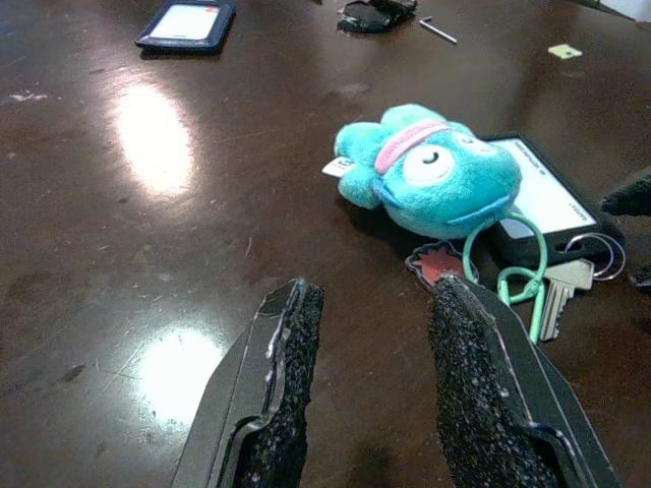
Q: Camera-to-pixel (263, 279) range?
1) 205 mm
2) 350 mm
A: 1) 205 mm
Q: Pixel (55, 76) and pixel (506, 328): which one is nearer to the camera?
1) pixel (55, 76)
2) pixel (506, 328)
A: 2) pixel (506, 328)
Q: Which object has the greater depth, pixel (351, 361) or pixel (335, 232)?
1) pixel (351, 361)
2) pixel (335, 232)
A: 2) pixel (335, 232)
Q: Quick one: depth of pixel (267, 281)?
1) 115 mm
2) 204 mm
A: 2) 204 mm
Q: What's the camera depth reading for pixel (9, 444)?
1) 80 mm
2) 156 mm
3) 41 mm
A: 2) 156 mm
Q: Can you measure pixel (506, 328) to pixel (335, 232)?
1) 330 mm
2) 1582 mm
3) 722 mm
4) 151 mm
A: 4) 151 mm
